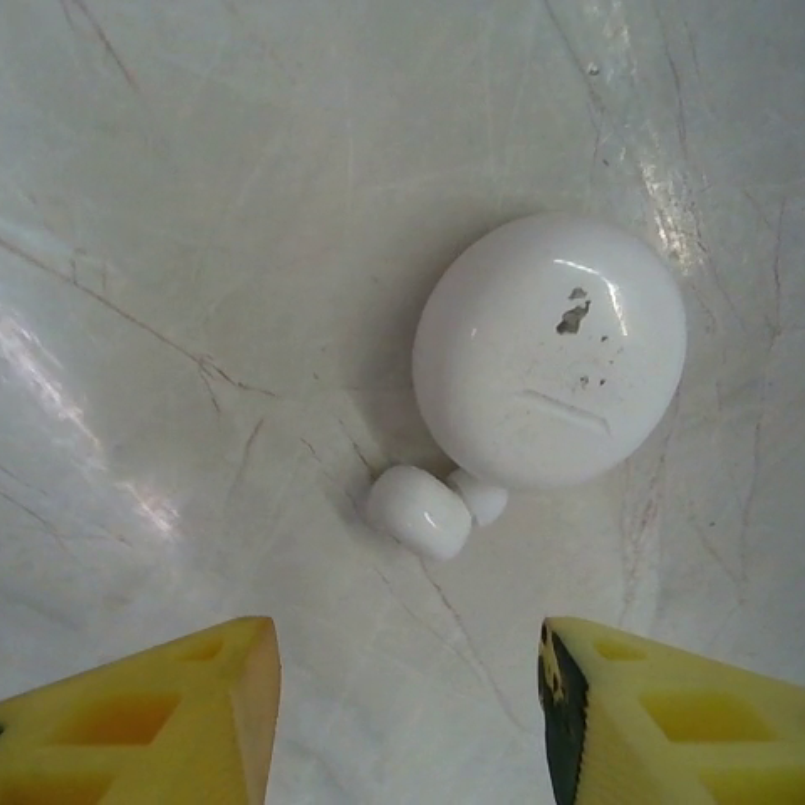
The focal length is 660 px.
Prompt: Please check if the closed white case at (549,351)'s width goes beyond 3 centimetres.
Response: yes

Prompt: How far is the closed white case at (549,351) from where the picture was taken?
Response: 10.4 centimetres

